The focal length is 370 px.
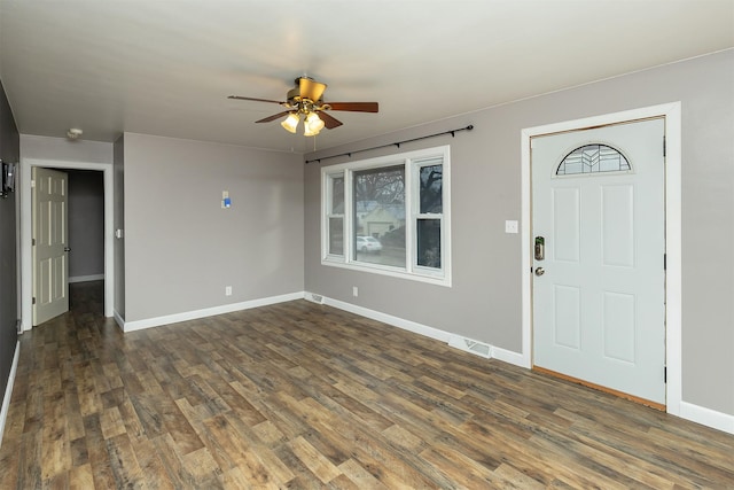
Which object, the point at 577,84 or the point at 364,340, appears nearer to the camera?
the point at 577,84

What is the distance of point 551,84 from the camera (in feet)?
9.84

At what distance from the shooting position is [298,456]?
86.8 inches

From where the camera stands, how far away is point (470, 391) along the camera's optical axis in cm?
300

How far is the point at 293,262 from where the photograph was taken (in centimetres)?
613

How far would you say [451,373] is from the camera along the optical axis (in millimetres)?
3342

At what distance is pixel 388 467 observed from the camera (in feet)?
6.91

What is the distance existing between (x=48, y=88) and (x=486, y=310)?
4.29 meters

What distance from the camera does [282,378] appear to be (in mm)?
3273

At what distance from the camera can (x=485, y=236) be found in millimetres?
3740

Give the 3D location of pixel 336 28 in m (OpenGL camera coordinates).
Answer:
(-0.17, 1.21, -2.09)

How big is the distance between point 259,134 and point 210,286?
87.5 inches

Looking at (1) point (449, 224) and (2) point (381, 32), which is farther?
(1) point (449, 224)

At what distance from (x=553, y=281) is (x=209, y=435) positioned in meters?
2.95

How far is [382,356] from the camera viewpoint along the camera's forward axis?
3.76 metres

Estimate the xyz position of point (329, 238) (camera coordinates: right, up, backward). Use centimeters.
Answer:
(-59, 11, -591)

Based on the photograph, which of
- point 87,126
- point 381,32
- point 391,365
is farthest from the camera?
point 87,126

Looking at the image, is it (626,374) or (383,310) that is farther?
(383,310)

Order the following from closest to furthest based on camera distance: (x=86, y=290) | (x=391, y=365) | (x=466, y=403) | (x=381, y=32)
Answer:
(x=381, y=32) < (x=466, y=403) < (x=391, y=365) < (x=86, y=290)

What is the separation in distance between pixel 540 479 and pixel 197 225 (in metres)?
4.76

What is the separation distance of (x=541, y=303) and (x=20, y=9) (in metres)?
4.04

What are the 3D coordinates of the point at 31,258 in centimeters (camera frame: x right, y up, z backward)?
(-419, -17, -465)

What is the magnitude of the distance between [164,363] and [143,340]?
2.89 ft
